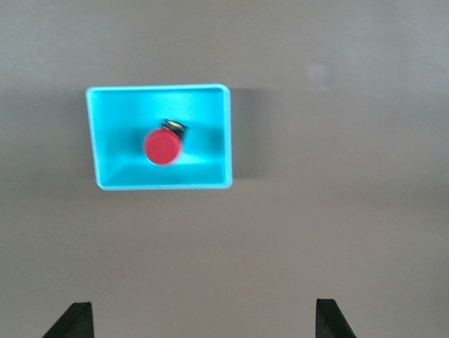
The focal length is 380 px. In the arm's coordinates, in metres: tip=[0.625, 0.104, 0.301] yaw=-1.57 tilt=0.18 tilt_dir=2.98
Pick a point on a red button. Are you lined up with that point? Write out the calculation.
Red button: pixel (163, 145)
Where the gripper would land: (227, 163)
Gap right in the picture ≈ -0.064 m
Gap up in the picture ≈ 0.024 m
Picture right, in the arm's axes = (cos(yaw), sin(yaw)) = (cos(-1.57), sin(-1.57)) = (0.001, -1.000)
Picture up, in the arm's axes = (-sin(yaw), cos(yaw)) = (1.000, 0.001)
Move = gap right × picture right + gap up × picture up = -0.064 × (0.001, -1.000) + 0.024 × (1.000, 0.001) = (0.024, 0.064) m
New position = tip + move = (0.625, 0.104) + (0.024, 0.064) = (0.649, 0.168) m
Distance to move = √(0.024² + 0.064²) = 0.068 m
Lined up (within 0.02 m)? 0.068 ≥ 0.02, so no
